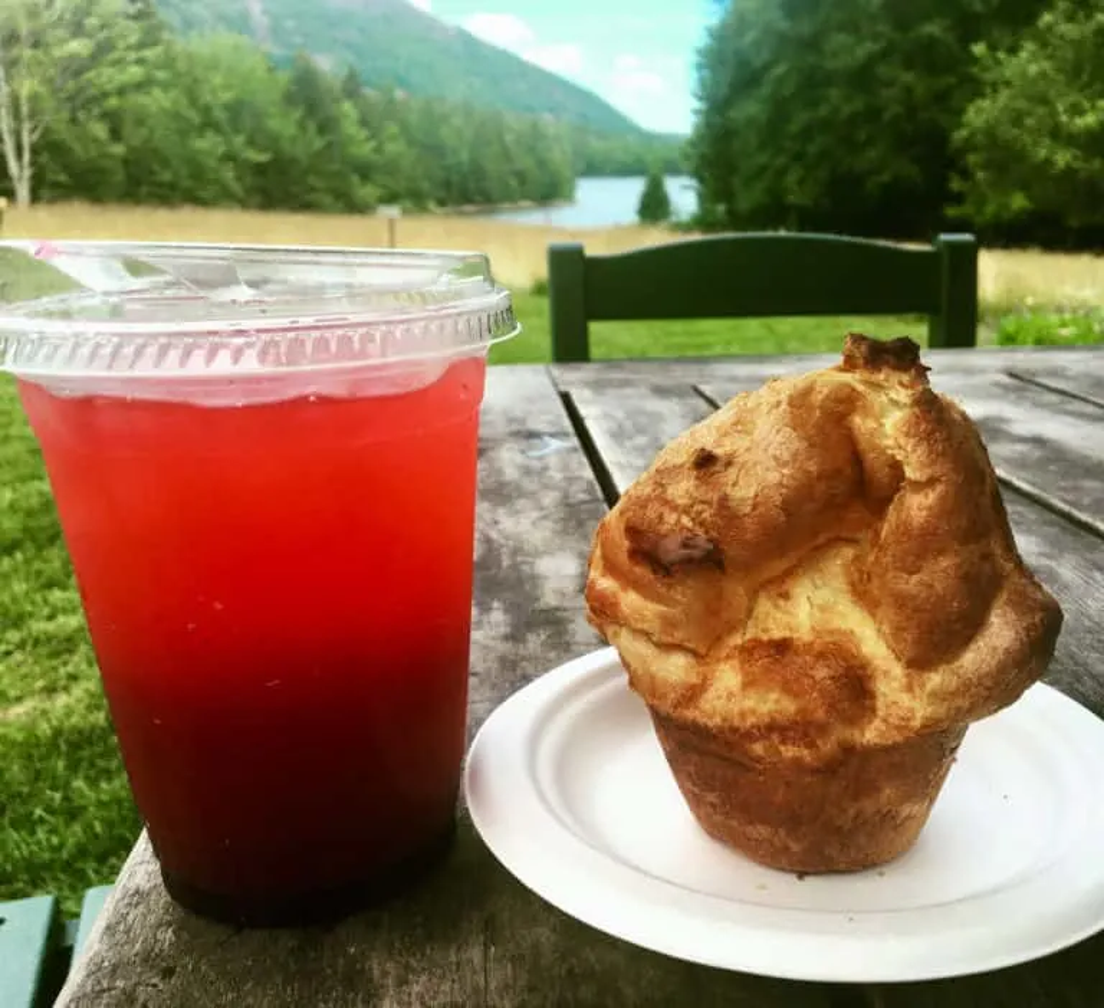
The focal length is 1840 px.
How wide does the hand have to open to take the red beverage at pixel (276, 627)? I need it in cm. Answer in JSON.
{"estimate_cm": 8.1}
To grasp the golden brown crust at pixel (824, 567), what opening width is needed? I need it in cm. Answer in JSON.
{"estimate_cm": 9.3}
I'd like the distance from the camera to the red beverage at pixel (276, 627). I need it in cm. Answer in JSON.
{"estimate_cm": 39.3}
